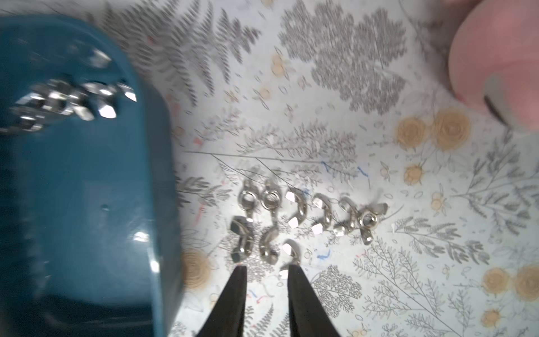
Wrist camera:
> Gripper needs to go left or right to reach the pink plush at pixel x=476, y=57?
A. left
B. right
B
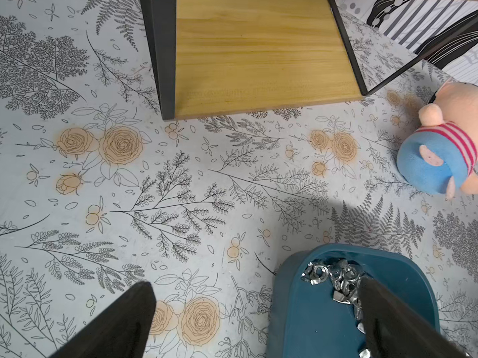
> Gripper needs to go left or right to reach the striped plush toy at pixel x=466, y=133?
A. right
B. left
A
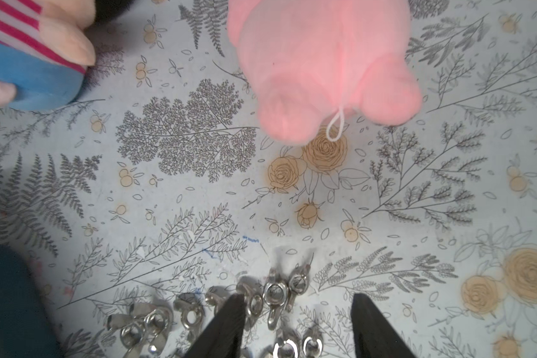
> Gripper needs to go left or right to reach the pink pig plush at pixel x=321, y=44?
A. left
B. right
B
